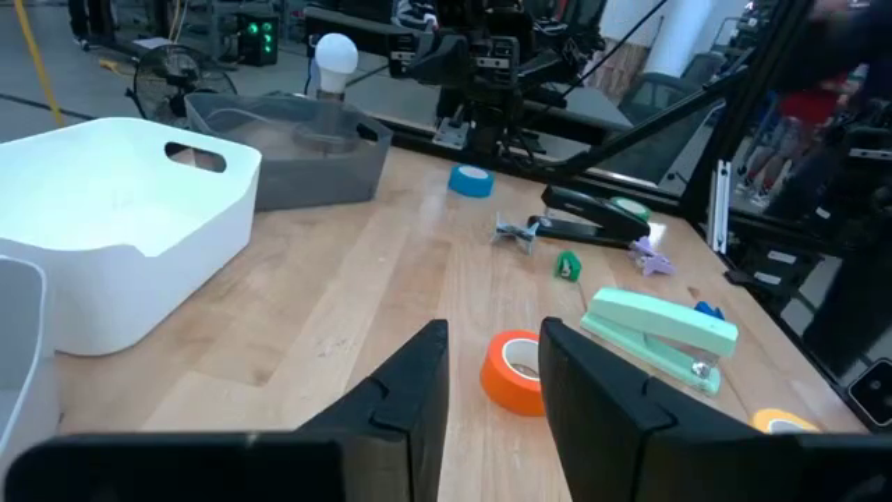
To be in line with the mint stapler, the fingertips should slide 167 millimeters to the right.
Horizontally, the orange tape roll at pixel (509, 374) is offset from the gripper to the right.
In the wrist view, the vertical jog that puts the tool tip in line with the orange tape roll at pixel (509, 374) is 123 millimeters down.
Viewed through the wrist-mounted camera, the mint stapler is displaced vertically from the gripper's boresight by 131 millimeters down.
